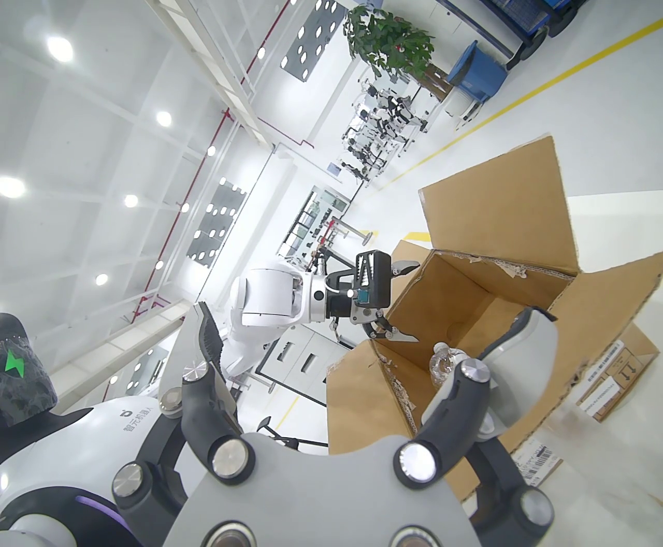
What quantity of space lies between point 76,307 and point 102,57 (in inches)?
138.21

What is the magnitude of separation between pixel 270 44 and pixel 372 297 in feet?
19.584

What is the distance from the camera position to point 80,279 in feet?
11.905

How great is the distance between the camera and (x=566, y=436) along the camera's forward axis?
0.275 metres

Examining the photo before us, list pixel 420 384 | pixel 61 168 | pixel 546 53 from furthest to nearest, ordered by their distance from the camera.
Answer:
pixel 61 168, pixel 546 53, pixel 420 384

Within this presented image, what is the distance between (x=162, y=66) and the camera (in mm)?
3120

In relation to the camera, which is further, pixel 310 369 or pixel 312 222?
pixel 312 222

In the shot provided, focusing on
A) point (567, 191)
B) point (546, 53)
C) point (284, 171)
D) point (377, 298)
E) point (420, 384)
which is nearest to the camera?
point (377, 298)

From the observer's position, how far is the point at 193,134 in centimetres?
430.8

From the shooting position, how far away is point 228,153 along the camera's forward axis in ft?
17.052

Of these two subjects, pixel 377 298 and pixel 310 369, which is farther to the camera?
pixel 310 369

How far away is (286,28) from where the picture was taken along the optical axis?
166.04 inches

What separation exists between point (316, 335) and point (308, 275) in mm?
854

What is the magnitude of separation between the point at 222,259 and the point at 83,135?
3188mm

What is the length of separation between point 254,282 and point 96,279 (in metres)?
4.977

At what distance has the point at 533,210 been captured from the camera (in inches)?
9.46

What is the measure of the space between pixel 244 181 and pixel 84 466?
18.594 ft

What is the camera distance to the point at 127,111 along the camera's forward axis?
306.6cm

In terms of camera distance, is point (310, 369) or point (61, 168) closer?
point (310, 369)

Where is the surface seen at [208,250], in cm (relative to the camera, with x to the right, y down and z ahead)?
(-259.7, -55.7, 563.2)

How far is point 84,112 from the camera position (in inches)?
104.02

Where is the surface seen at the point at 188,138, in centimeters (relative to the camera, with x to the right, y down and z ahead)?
(-232.9, -239.0, 420.1)

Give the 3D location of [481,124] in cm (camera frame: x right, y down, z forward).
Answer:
(167.5, -161.2, 249.4)
